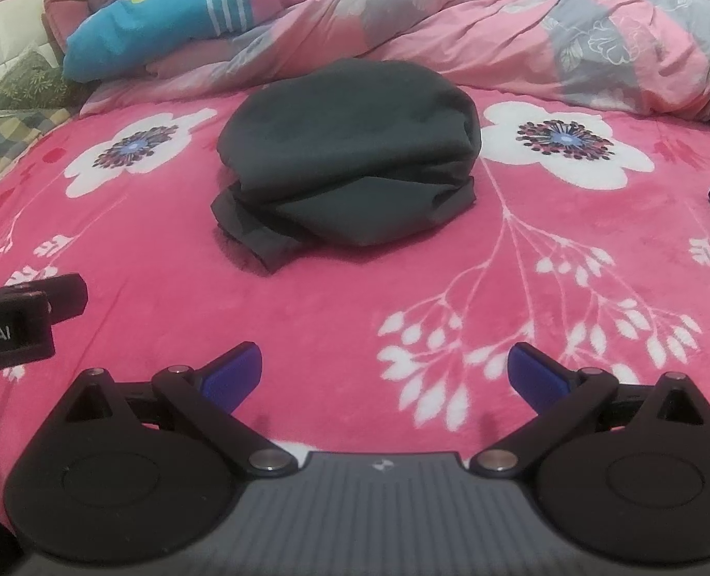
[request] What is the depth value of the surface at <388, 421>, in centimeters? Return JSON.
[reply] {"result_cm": 17.5}
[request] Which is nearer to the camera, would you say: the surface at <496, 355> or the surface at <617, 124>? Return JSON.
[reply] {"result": "surface at <496, 355>"}
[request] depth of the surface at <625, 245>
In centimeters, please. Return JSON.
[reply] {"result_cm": 24.8}
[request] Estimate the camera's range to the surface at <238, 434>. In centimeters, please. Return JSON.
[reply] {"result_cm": 6.6}
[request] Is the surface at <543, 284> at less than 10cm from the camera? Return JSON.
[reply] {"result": false}
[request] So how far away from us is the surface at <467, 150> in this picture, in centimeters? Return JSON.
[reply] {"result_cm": 28.5}
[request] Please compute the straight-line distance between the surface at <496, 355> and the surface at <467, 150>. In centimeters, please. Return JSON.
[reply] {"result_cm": 17.3}
